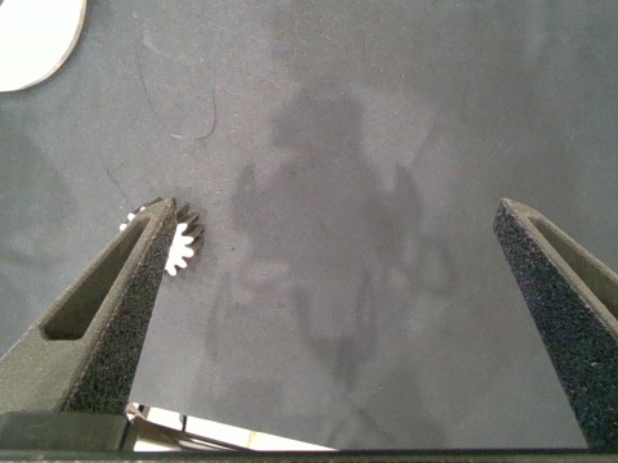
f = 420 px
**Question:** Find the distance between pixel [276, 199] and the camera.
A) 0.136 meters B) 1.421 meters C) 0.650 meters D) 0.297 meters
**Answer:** D) 0.297 meters

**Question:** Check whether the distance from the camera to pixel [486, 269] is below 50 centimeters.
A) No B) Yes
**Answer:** B) Yes

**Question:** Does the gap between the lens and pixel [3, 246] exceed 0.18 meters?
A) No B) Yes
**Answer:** B) Yes

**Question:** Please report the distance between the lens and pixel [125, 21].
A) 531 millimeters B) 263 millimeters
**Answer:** B) 263 millimeters

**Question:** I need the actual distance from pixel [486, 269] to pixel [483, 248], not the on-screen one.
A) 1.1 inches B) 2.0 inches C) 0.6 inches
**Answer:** C) 0.6 inches

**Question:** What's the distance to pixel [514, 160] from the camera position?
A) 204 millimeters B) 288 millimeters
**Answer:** B) 288 millimeters

